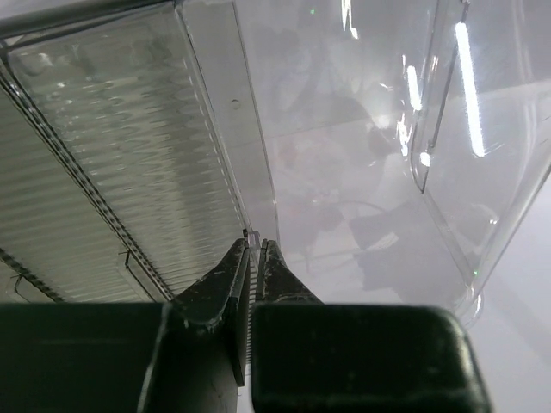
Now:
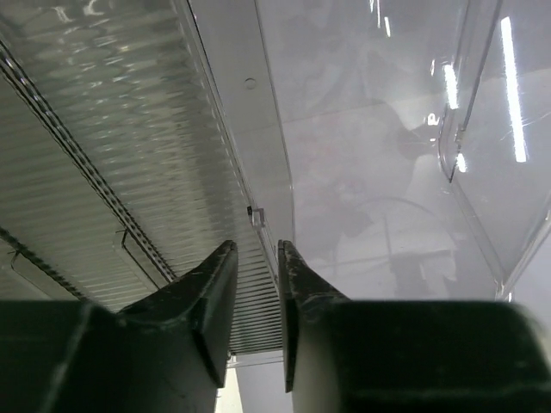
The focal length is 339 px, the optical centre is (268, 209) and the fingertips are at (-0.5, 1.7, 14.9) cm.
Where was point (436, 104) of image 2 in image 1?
[404, 111]
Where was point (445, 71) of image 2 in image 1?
[409, 73]
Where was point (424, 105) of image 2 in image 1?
[393, 112]
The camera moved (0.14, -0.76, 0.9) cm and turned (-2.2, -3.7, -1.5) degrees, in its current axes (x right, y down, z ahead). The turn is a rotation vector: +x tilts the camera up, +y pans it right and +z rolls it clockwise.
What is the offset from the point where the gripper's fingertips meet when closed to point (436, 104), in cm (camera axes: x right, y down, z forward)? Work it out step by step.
In image 1: (404, 111)
Lens distortion: small
Without the rotation = (404, 111) rotated by (2.2, 3.7, 1.5) degrees = (435, 98)
Disparity in y = 98 - 104 = -6 px, too small to triangulate
Depth by eye ≈ 29.9 cm
Right of the camera ≈ 15.0 cm
Down from the camera ≈ -9.4 cm
From the fingertips = (right, down, depth) - fingertips = (15.0, -9.4, 29.9) - (-0.5, 1.7, 14.9) = (15.5, -11.1, 15.0) cm
Between the fingers? no
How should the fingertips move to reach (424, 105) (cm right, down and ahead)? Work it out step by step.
In image 1: (393, 112)
Lens distortion: small
Without the rotation = (393, 112) rotated by (2.2, 3.7, 1.5) degrees = (423, 99)
Disparity in y = 99 - 105 = -6 px, too small to triangulate
Depth by eye ≈ 30.1 cm
Right of the camera ≈ 14.0 cm
Down from the camera ≈ -9.4 cm
From the fingertips = (right, down, depth) - fingertips = (14.0, -9.4, 30.1) - (-0.5, 1.7, 14.9) = (14.5, -11.1, 15.2) cm
Between the fingers? no
